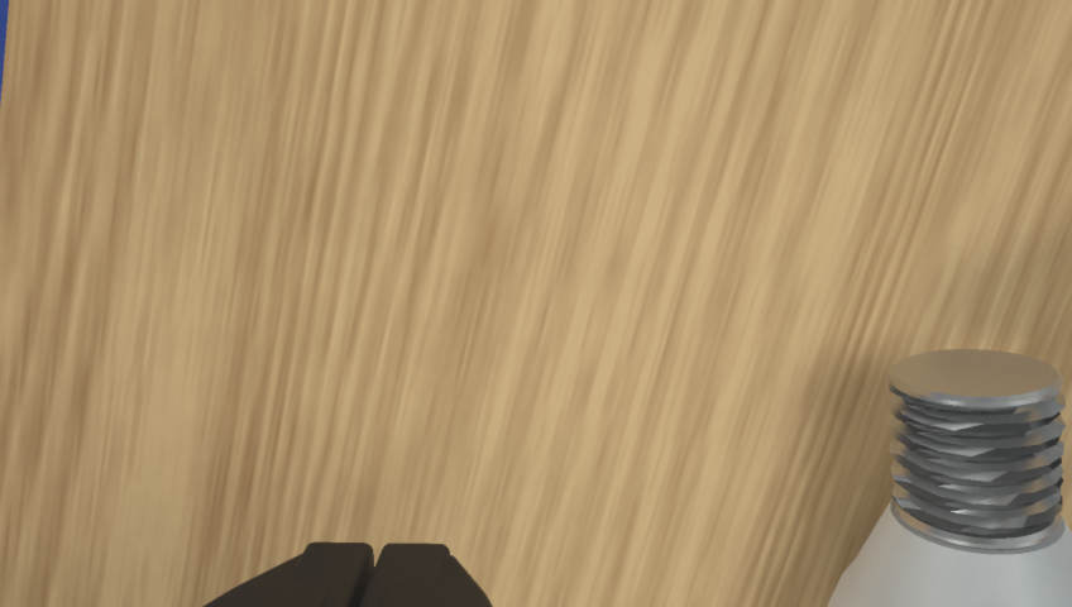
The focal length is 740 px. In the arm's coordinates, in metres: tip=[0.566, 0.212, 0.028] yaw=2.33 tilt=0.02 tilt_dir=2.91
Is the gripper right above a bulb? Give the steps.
Bulb: pixel (970, 488)
Spot straight below the gripper: (436, 427)
Error right in the picture ≈ 0.090 m
Error up in the picture ≈ 0.003 m
Picture right, in the arm's axes = (cos(yaw), sin(yaw)) = (cos(2.33), sin(2.33)) = (-0.688, 0.725)
Picture up, in the arm's axes = (-sin(yaw), cos(yaw)) = (-0.725, -0.688)
Move = error right × picture right + error up × picture up = 0.090 × (-0.688, 0.725) + 0.003 × (-0.725, -0.688) = (-0.064, 0.063) m
New position = tip + move = (0.566, 0.212) + (-0.064, 0.063) = (0.502, 0.275) m
Distance to move = √((-0.064)² + 0.063²) = 0.090 m
Lined up (within 0.02 m)? 0.090 ≥ 0.02, so no
